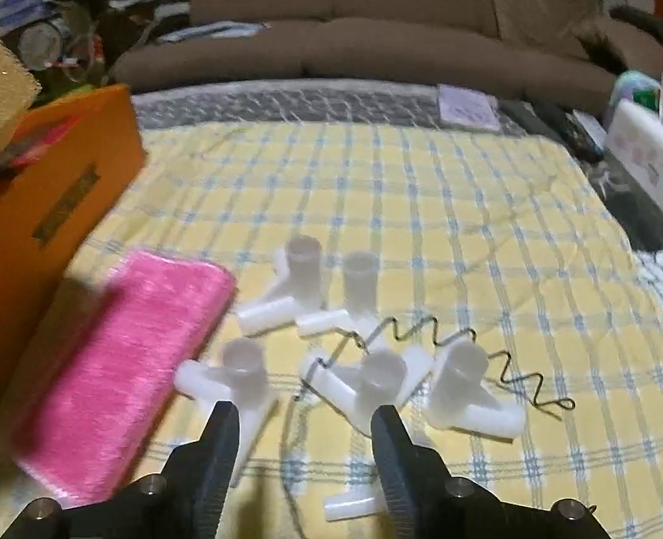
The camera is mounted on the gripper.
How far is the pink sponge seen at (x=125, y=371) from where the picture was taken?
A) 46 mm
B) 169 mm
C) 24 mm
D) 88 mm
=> B) 169 mm
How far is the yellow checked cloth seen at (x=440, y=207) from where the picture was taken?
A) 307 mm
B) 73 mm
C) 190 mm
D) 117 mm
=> A) 307 mm
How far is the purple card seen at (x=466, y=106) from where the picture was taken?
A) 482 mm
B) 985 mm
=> A) 482 mm
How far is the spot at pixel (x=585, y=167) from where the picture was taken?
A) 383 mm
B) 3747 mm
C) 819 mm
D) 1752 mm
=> A) 383 mm
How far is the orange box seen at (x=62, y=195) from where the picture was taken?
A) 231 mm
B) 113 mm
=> A) 231 mm
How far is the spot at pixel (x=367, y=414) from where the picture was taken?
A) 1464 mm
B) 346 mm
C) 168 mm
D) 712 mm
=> C) 168 mm
